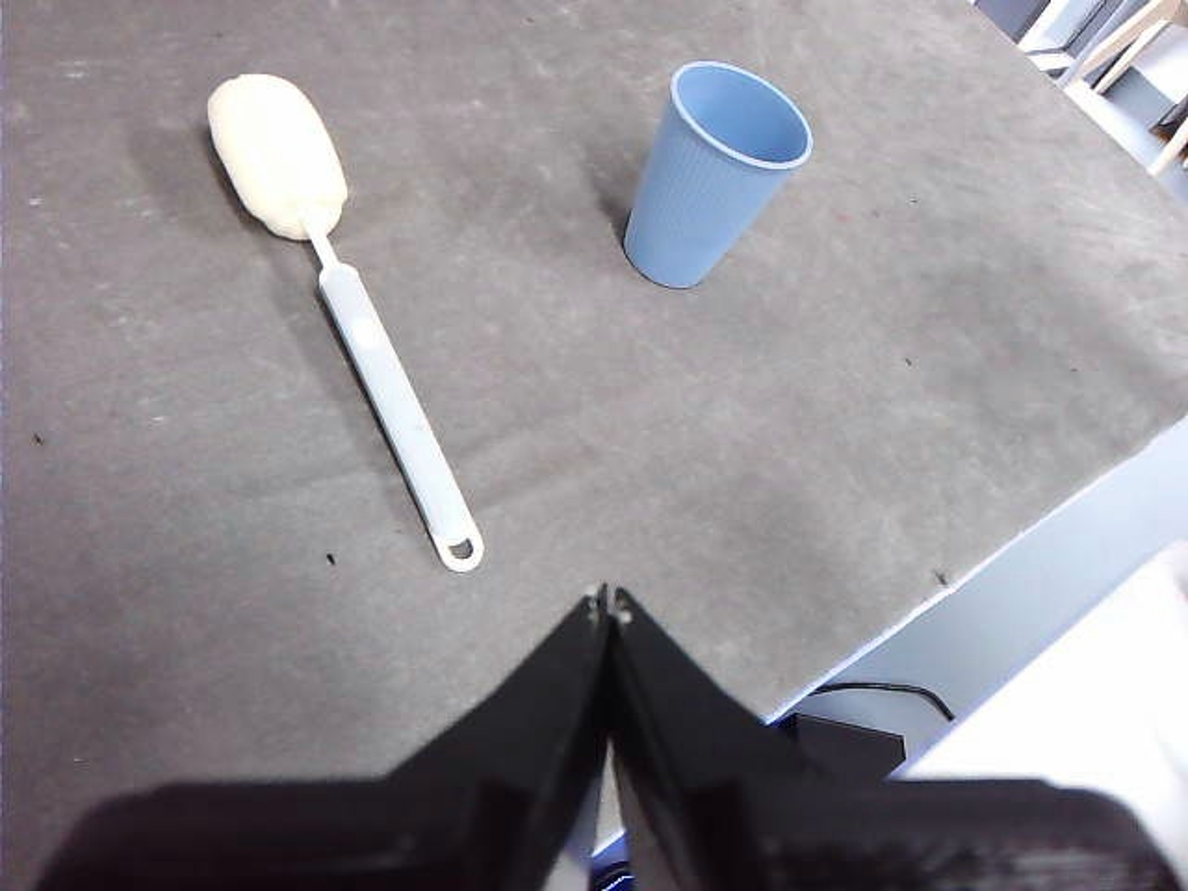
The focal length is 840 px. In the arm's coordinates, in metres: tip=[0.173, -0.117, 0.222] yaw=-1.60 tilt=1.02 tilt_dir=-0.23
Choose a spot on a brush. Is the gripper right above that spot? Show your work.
Brush: pixel (374, 353)
Where the gripper would land: (417, 872)
Error right in the image ≈ -0.051 m
Error up in the image ≈ 0.214 m
Image right, in the arm's axes = (cos(yaw), sin(yaw)) = (cos(-1.60), sin(-1.60)) = (-0.029, -1.000)
Image up, in the arm's axes = (-sin(yaw), cos(yaw)) = (1.000, -0.029)
Move = error right * image right + error up * image up = -0.051 * (-0.029, -1.000) + 0.214 * (1.000, -0.029) = (0.215, 0.045) m
Target = tip + move = (0.173, -0.117) + (0.215, 0.045) = (0.388, -0.072) m
Length of the move = sqrt(0.215^2 + 0.045^2) = 0.220 m
Lined up (within 0.02 m)? 0.220 >= 0.02, so no
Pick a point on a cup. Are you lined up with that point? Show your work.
Cup: pixel (713, 173)
Where the gripper would land: (417, 872)
Error right in the image ≈ 0.100 m
Error up in the image ≈ 0.318 m
Image right, in the arm's axes = (cos(yaw), sin(yaw)) = (cos(-1.60), sin(-1.60)) = (-0.029, -1.000)
Image up, in the arm's axes = (-sin(yaw), cos(yaw)) = (1.000, -0.029)
Move = error right * image right + error up * image up = 0.100 * (-0.029, -1.000) + 0.318 * (1.000, -0.029) = (0.315, -0.109) m
Target = tip + move = (0.173, -0.117) + (0.315, -0.109) = (0.488, -0.226) m
Length of the move = sqrt(0.315^2 + (-0.109)^2) = 0.333 m
Lined up (within 0.02 m)? 0.333 >= 0.02, so no
